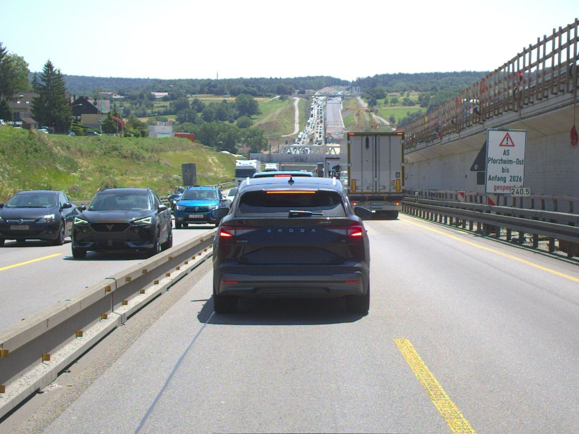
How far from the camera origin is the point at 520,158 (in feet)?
124

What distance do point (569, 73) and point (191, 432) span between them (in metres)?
32.8

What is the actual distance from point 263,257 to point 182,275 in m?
5.24

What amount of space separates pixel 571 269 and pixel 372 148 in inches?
1362

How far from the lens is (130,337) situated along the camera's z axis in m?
12.4

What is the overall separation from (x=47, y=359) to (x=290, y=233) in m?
4.41

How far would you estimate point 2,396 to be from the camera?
317 inches

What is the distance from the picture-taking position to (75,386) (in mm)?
9425

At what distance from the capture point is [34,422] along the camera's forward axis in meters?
8.01

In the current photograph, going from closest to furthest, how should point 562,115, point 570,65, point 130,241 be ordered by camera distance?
point 130,241 → point 570,65 → point 562,115

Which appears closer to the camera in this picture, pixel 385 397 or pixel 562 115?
pixel 385 397

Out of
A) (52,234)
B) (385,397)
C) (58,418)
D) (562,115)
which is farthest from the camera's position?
(562,115)

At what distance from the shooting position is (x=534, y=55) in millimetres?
44972

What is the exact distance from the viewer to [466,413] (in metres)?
8.39

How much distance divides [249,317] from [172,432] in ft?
20.5

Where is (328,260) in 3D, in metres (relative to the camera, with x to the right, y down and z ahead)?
(0.43, 0.46, 13.43)

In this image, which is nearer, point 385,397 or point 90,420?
point 90,420

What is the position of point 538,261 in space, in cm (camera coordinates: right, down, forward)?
(486, 86, 2416)

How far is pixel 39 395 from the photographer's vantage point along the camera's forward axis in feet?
28.9

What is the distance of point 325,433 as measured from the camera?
25.2 ft

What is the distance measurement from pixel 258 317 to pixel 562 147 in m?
33.8

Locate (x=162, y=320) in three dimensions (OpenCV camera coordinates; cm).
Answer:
(-141, 115, 1382)

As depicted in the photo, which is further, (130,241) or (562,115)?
(562,115)
